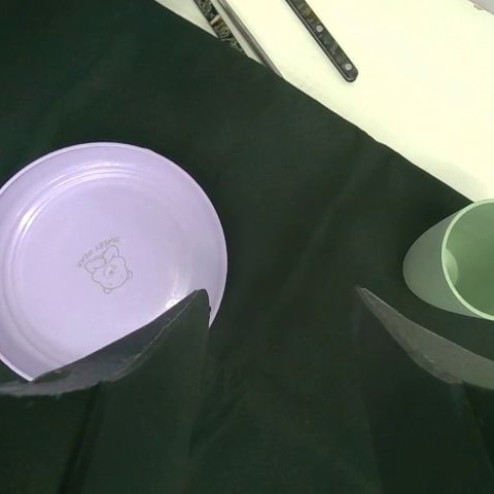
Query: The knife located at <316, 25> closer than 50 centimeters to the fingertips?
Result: yes
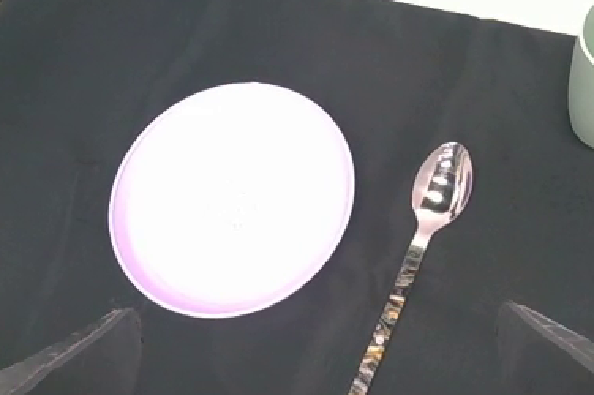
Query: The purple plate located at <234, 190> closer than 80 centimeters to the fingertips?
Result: yes
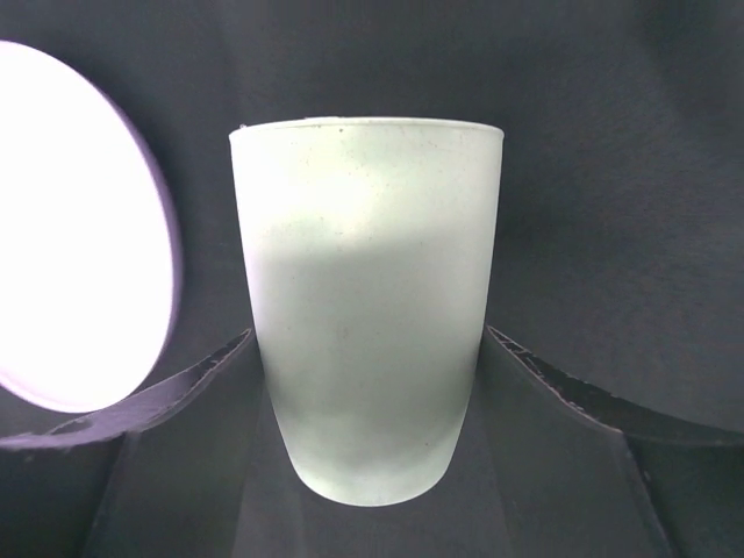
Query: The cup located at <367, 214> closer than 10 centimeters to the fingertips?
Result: yes
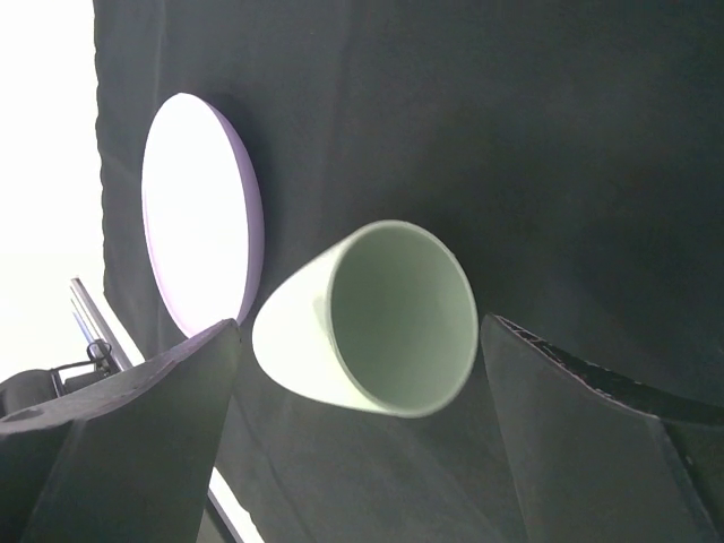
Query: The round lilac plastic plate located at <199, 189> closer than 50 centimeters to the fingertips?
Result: yes
